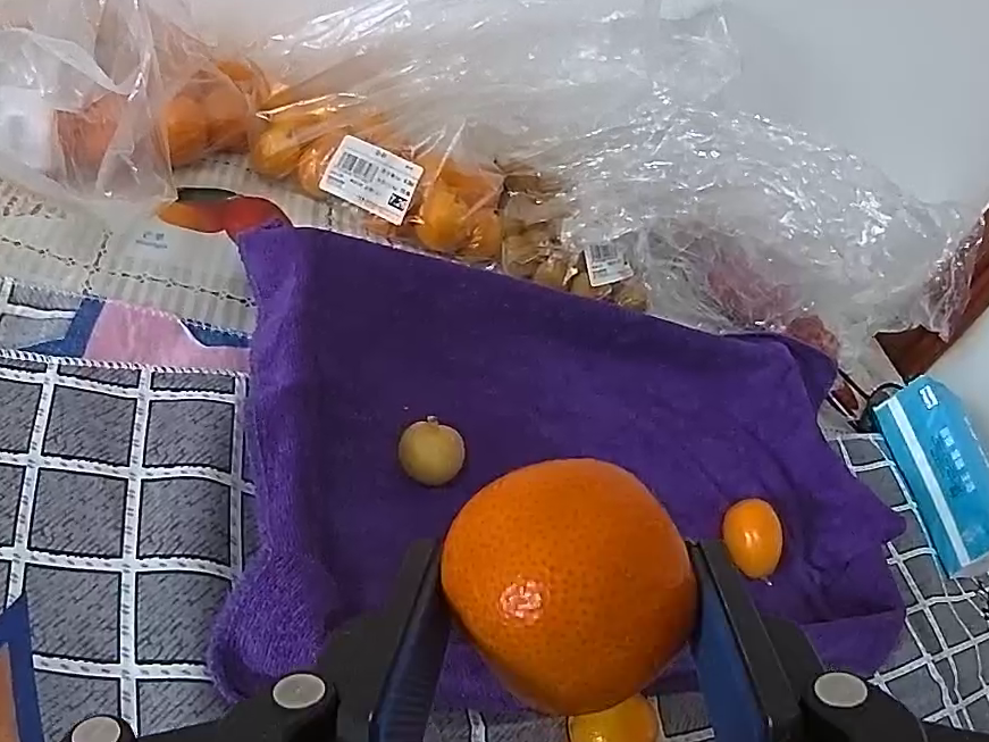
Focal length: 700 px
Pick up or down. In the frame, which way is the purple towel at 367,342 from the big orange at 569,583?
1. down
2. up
2
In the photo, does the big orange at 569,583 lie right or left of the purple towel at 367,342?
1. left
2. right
2
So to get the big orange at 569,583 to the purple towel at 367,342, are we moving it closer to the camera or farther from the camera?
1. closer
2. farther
2
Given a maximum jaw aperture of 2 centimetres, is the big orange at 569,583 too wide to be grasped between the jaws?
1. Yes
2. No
1
